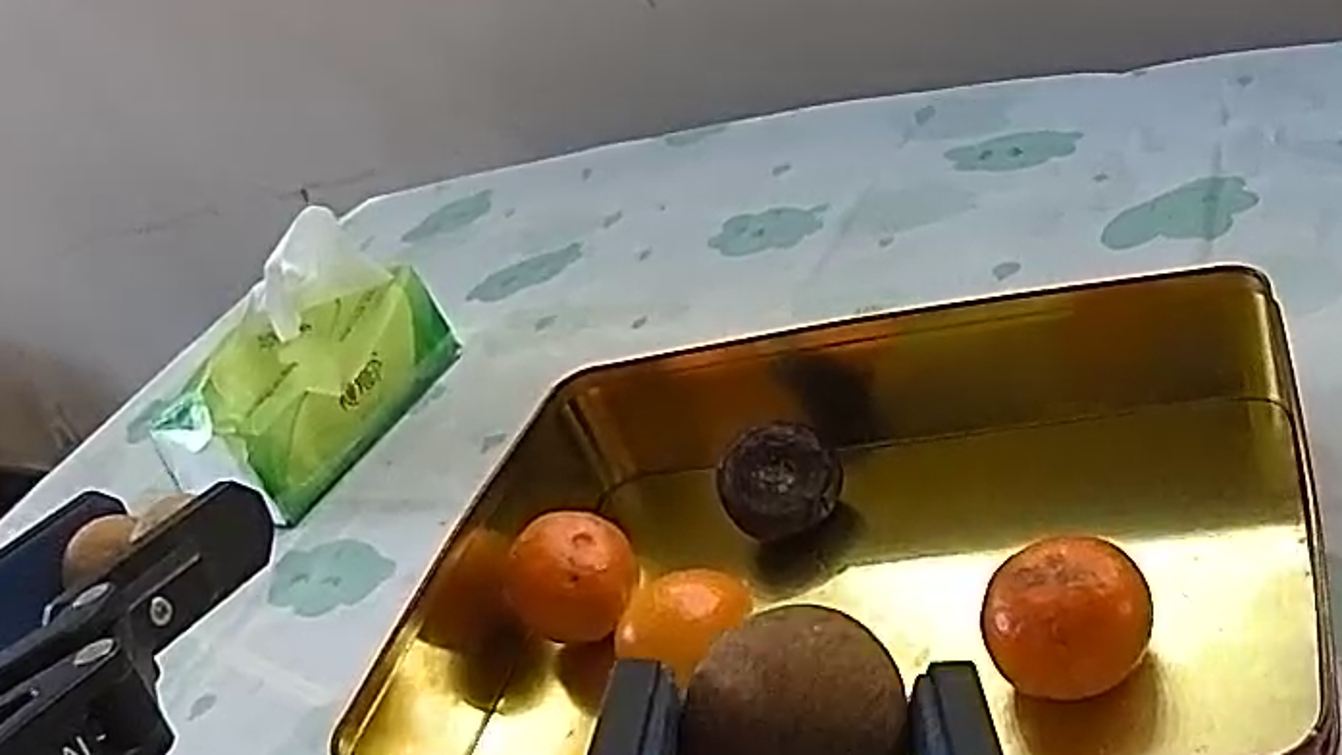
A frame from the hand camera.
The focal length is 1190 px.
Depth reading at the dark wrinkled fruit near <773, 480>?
36.3 cm.
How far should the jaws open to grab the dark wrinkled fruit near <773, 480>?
3.8 cm.
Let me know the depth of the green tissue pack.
52.0 cm.
